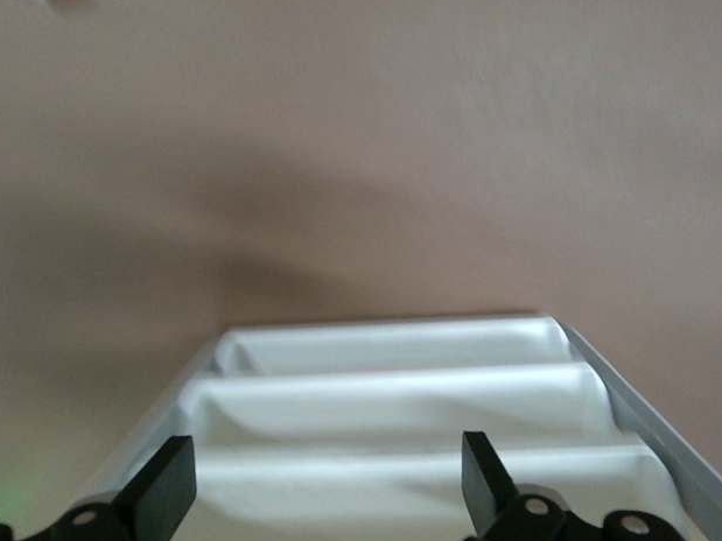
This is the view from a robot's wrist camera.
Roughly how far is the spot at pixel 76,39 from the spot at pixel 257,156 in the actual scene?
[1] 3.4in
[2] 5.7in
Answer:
[2] 5.7in
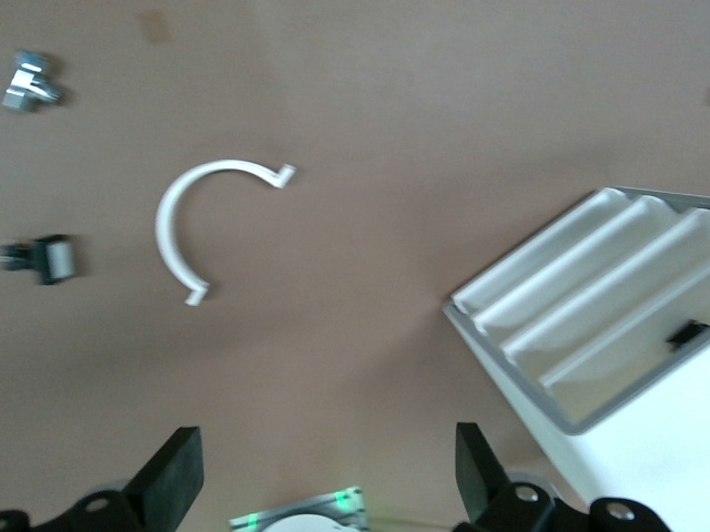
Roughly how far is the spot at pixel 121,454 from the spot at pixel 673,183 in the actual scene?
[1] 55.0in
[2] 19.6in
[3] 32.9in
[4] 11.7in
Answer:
[3] 32.9in
